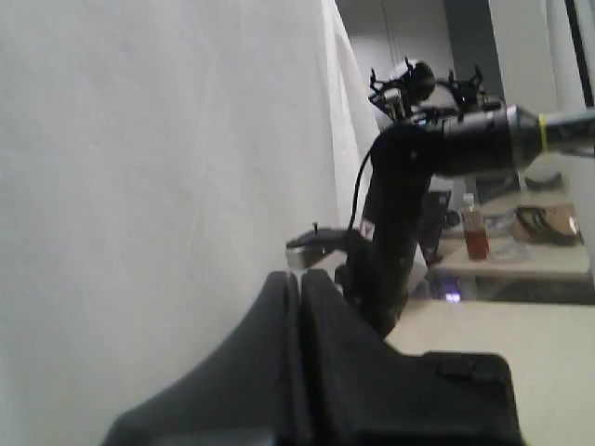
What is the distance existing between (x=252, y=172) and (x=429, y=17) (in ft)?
14.619

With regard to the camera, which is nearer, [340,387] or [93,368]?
[340,387]

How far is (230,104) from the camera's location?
79.9 centimetres

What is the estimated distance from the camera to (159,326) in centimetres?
61.6

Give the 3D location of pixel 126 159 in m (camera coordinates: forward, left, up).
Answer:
(0.616, 0.226, 0.057)

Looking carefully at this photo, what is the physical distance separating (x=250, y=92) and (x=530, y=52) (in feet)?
6.326

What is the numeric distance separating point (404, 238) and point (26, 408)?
430 millimetres

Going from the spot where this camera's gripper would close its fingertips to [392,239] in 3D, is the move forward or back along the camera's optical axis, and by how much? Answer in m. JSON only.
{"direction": "forward", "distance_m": 0.332}

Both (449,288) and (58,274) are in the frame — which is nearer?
(58,274)

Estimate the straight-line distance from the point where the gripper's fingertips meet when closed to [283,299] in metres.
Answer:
0.025

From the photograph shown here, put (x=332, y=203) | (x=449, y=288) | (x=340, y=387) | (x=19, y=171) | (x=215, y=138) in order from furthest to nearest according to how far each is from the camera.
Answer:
1. (x=449, y=288)
2. (x=332, y=203)
3. (x=215, y=138)
4. (x=19, y=171)
5. (x=340, y=387)

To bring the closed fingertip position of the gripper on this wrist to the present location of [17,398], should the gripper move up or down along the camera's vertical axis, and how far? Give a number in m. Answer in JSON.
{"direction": "down", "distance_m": 0.170}

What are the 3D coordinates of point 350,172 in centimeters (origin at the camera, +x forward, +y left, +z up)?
(107.6, -13.0, 7.0)

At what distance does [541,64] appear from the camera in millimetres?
2204

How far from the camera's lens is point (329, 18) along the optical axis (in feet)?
3.647

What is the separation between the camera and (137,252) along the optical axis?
1.988ft

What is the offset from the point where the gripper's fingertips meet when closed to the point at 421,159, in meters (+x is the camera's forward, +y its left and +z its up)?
(0.311, -0.117, 0.072)

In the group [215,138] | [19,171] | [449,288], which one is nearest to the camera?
[19,171]

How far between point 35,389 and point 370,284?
372 millimetres

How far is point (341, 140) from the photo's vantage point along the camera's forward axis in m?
1.079

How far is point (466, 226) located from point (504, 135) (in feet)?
4.220

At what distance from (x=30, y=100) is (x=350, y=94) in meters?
0.783

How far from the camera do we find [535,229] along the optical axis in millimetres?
1747

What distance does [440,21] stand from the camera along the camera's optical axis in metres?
4.622

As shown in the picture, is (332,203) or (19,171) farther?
(332,203)

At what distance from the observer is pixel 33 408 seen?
487 mm

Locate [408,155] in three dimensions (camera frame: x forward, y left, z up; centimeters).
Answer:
(43.3, -10.7, 4.4)
